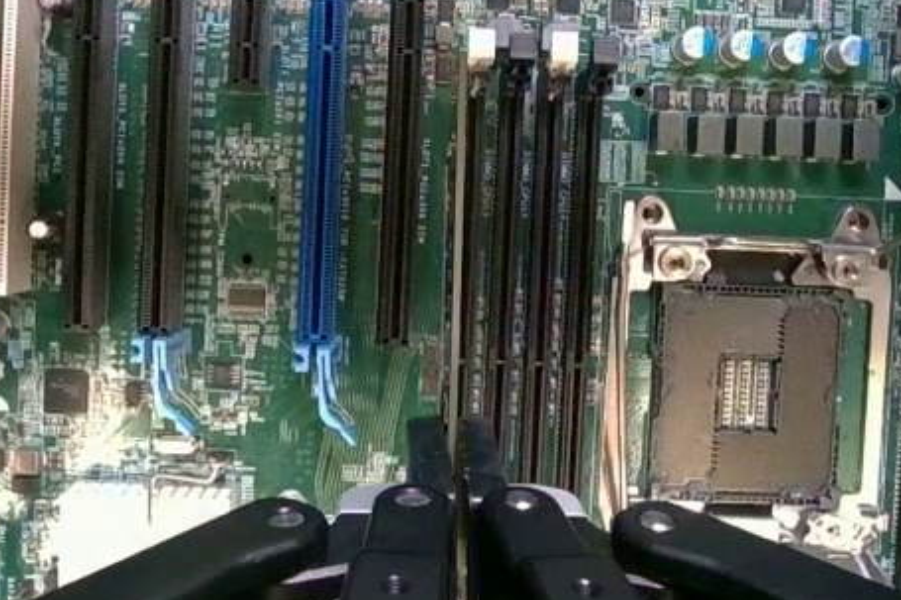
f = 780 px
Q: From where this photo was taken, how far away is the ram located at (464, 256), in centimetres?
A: about 20.4 centimetres
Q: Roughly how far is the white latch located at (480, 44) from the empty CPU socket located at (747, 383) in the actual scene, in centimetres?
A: about 11.5 centimetres
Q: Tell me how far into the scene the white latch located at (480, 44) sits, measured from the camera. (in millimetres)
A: about 187 millimetres
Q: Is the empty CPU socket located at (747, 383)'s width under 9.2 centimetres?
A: yes
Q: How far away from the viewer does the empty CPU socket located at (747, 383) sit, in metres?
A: about 0.207 metres
